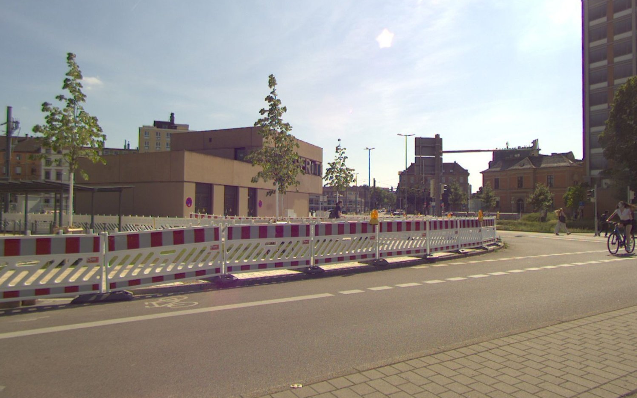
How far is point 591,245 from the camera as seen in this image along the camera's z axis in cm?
1651

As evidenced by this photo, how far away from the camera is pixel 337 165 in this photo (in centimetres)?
2742

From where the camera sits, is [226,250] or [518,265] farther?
[226,250]

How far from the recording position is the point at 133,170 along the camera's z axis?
82.0 ft

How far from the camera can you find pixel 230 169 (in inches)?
1115

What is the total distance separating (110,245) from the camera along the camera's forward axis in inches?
270

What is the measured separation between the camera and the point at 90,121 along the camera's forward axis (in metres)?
11.8

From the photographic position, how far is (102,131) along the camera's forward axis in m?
11.9

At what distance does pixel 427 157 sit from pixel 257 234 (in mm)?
21100

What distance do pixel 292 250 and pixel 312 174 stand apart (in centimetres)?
2783

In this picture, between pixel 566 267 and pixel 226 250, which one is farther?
pixel 226 250

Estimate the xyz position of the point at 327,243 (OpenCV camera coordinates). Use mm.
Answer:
(362, 1824, 18107)

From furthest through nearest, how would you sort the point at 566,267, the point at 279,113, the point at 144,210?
1. the point at 144,210
2. the point at 279,113
3. the point at 566,267

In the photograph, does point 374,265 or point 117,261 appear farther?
point 117,261

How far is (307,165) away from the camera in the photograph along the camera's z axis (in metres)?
40.9

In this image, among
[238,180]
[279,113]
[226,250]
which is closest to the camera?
[279,113]

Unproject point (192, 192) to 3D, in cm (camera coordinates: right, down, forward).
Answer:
(-747, -38, 2458)

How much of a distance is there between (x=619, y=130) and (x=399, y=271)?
49.3m

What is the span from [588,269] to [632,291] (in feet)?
9.26

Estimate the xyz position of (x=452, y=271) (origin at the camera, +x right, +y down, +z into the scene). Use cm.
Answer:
(300, 157, 966)

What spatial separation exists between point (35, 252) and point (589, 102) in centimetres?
8860

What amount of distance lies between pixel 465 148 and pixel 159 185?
19.5m

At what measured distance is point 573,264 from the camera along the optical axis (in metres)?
10.8
